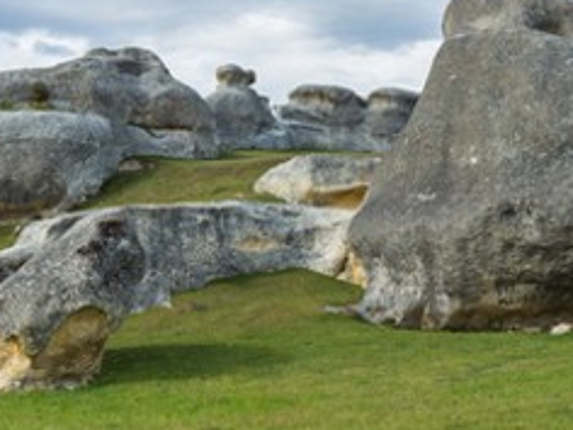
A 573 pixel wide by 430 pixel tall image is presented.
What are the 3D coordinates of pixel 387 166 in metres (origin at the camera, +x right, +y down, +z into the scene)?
(2.09, -1.01, 34.17)

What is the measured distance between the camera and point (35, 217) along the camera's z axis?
148 feet

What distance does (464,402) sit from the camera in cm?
2270

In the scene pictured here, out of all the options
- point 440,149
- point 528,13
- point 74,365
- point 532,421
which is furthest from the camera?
point 528,13

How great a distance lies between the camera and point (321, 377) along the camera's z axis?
2615 cm

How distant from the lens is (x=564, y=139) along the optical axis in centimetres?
3137

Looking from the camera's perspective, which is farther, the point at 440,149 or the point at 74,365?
the point at 440,149

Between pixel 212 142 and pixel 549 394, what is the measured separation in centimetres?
3422

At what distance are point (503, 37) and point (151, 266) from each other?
865 cm

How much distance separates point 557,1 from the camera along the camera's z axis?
4417 cm

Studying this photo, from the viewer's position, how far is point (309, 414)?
22.6 meters

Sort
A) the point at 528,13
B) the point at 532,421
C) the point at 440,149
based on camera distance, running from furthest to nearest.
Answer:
the point at 528,13, the point at 440,149, the point at 532,421

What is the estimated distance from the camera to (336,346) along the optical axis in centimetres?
2968

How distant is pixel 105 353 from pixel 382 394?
7.50 metres

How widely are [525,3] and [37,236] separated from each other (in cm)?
1476

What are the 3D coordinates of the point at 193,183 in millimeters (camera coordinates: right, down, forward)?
(-2485, -861, 45906)

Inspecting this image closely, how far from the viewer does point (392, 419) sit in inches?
851

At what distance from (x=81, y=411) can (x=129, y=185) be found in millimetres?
22791

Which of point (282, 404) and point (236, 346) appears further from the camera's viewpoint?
point (236, 346)

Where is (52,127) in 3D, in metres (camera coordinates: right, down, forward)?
(-6.18, -2.34, 45.71)

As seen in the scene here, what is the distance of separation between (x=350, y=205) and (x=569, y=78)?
938cm

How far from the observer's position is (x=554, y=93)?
1262 inches

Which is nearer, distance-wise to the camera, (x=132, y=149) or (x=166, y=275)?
(x=166, y=275)
